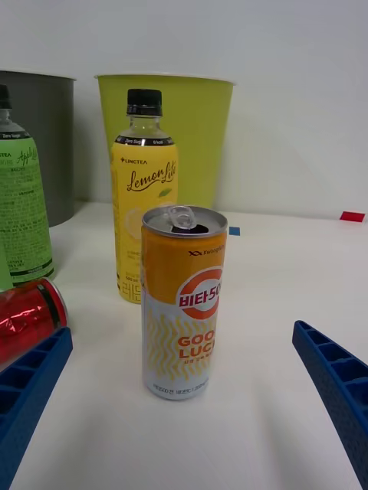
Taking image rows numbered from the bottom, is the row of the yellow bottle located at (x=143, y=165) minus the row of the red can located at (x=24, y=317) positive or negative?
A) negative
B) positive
B)
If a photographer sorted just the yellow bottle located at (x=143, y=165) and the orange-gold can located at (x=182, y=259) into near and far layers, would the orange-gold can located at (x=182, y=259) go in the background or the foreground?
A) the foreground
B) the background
A)
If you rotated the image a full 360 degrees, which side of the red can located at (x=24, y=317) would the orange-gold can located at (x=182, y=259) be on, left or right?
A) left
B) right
B)
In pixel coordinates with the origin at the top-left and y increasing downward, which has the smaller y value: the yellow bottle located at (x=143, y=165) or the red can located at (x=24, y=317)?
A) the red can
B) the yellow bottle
B)
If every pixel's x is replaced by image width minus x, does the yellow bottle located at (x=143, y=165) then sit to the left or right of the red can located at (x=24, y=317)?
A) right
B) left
B)
